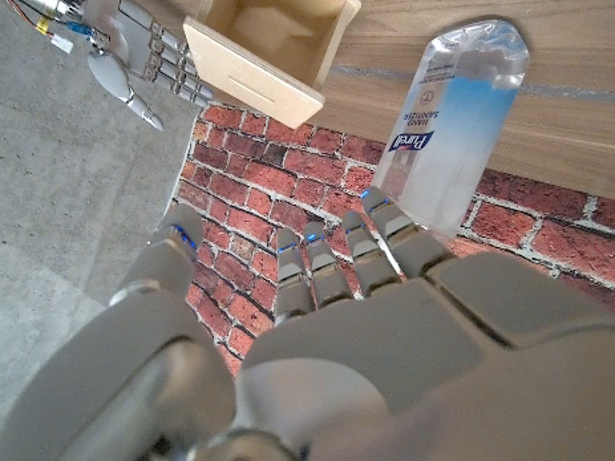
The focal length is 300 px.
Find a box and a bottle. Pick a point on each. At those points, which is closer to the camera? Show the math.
Box: pixel (271, 39), depth ≈ 40.6 cm
Bottle: pixel (452, 120), depth ≈ 26.5 cm
Compare the depths: 26.5 < 40.6
Closer: bottle
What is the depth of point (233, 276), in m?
0.870
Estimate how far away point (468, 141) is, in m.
0.266
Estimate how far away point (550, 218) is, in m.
0.500
